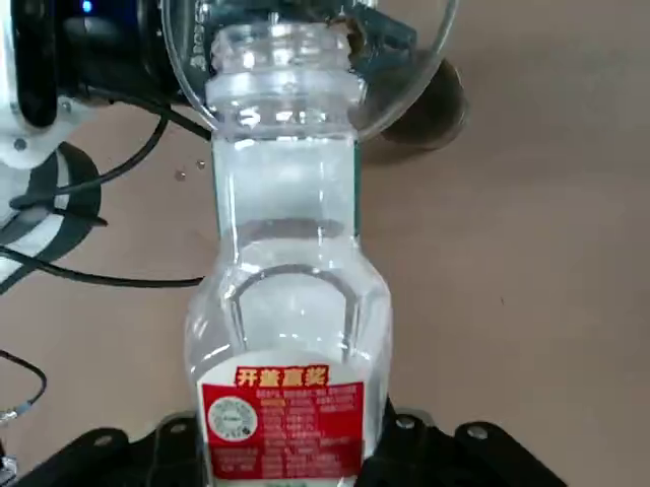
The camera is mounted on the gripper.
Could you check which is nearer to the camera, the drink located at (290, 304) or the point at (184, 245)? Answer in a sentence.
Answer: The closer one is the drink located at (290, 304).
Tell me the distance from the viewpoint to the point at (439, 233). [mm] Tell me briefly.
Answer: Around 504 mm.
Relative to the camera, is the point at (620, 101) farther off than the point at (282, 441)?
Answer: Yes
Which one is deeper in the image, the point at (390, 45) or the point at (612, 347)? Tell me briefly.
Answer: The point at (612, 347), I'd say.
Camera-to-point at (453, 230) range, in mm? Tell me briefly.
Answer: About 496 mm.
